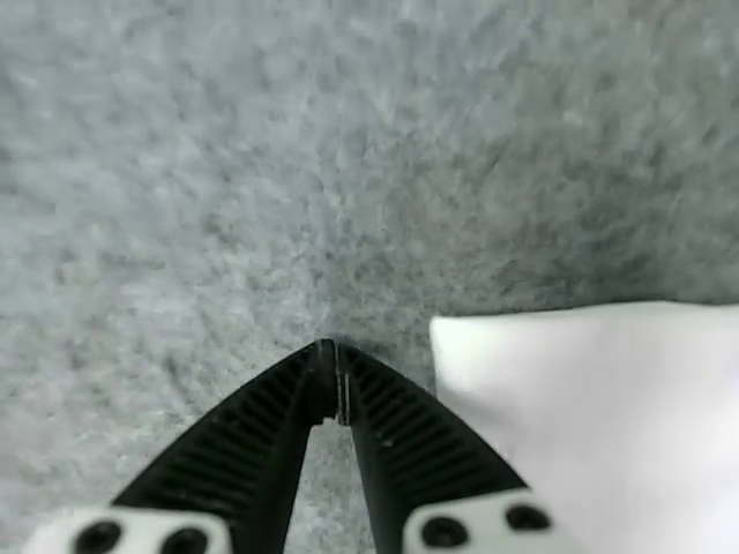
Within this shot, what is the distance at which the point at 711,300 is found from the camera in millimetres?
116

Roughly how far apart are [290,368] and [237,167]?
0.04 m

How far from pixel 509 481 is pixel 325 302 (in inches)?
2.07

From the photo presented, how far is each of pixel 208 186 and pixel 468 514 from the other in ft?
0.25

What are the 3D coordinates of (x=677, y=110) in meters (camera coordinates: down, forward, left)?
(-0.030, 0.100, -0.061)

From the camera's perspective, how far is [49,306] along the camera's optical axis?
0.393 feet

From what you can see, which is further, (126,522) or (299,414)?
(299,414)

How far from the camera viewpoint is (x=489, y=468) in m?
0.09

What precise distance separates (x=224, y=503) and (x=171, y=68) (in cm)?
7.7

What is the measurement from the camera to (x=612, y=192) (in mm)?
107

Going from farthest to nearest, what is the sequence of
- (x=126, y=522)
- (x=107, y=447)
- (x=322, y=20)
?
(x=107, y=447) > (x=322, y=20) > (x=126, y=522)

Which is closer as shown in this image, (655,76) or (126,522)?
(126,522)

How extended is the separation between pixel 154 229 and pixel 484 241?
0.07 m

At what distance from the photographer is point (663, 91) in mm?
99

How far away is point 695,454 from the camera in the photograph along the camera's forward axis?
127 mm

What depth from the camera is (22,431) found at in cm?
13.2

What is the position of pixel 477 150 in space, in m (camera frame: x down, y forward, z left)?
(-0.024, 0.104, -0.024)

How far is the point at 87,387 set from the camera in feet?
0.41

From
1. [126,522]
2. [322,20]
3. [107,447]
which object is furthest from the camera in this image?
[107,447]

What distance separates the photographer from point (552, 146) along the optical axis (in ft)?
0.34

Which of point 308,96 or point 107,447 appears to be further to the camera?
point 107,447

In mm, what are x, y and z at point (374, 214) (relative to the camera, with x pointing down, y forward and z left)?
(-12, 109, -4)

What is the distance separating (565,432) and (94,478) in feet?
0.39
